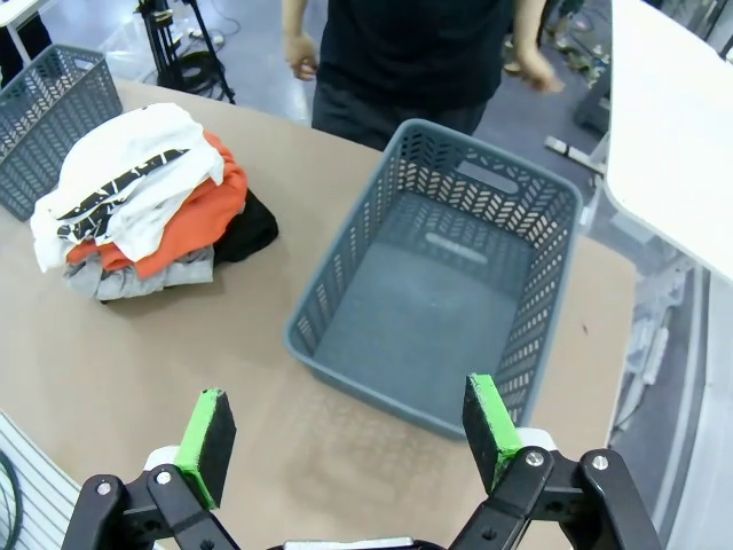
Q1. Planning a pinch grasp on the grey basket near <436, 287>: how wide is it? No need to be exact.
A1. I'd estimate 22 centimeters.

